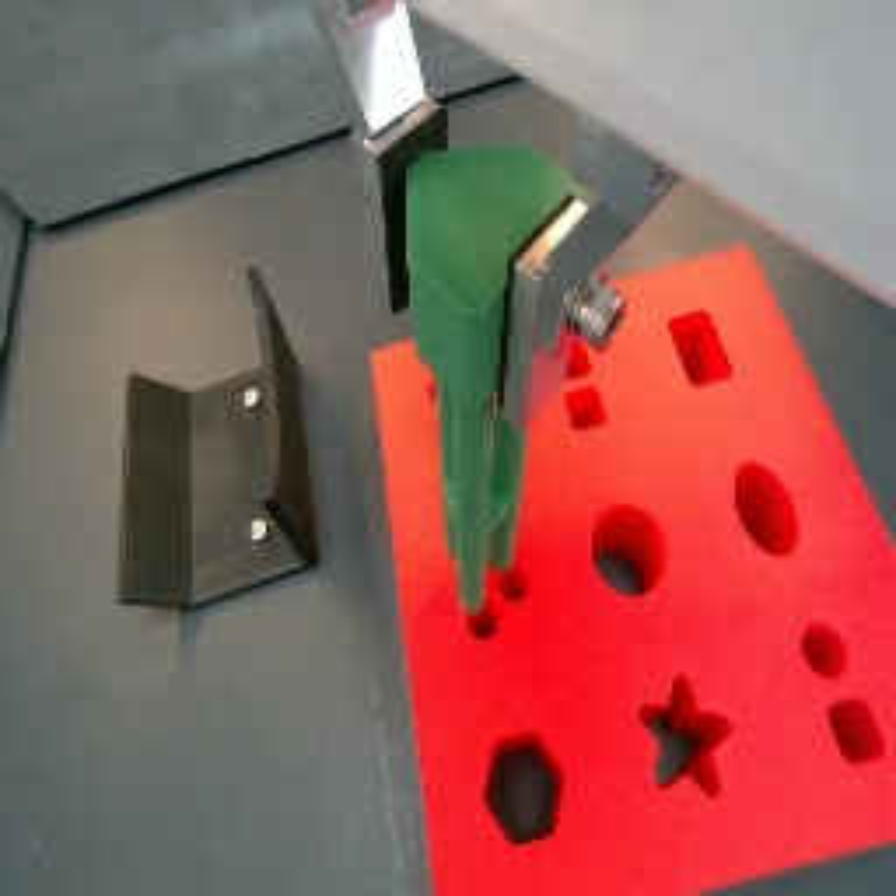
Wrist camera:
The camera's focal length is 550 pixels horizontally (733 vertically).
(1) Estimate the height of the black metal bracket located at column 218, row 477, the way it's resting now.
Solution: 2.6 inches
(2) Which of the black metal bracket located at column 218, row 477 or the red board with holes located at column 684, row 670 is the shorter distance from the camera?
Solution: the red board with holes
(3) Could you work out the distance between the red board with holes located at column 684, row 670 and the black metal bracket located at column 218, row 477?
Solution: 11.0 inches
